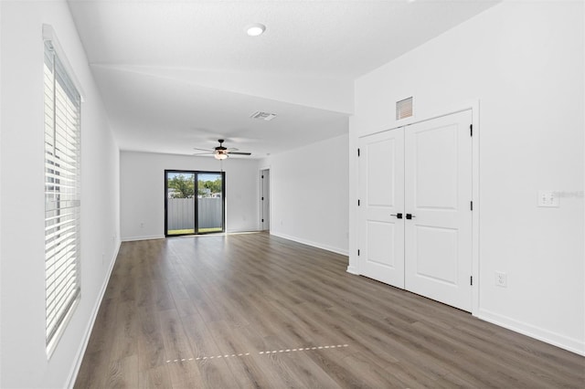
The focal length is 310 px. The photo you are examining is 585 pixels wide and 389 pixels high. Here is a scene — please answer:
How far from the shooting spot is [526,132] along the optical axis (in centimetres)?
266

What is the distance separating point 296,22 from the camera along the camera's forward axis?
9.33 ft

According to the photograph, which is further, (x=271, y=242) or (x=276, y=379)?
(x=271, y=242)

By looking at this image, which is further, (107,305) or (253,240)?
(253,240)

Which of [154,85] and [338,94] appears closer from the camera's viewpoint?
[154,85]

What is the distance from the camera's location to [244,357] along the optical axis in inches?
90.1

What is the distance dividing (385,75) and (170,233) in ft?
24.9

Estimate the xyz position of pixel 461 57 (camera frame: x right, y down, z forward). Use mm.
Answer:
(1722, -1396, 3176)

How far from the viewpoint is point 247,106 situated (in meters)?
4.38

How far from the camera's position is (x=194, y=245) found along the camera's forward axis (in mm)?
7492

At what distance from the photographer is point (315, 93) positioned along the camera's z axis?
436cm

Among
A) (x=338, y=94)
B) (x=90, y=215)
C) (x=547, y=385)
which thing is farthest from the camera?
(x=338, y=94)

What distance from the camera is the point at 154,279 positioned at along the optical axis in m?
4.43

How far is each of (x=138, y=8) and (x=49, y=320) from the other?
91.8 inches

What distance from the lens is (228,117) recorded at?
4945mm

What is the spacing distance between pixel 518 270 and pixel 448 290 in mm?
761

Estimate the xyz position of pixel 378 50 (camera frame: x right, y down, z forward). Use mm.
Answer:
(996, -1660, 3586)

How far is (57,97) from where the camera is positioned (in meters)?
1.94

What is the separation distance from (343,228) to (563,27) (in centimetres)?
458

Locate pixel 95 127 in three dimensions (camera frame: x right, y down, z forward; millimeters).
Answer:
(-2173, -741, 3430)

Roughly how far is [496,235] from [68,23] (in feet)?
12.9

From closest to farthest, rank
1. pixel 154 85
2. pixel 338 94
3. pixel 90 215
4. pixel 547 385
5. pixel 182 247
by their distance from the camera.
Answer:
pixel 547 385, pixel 90 215, pixel 154 85, pixel 338 94, pixel 182 247

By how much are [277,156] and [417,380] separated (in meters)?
7.70
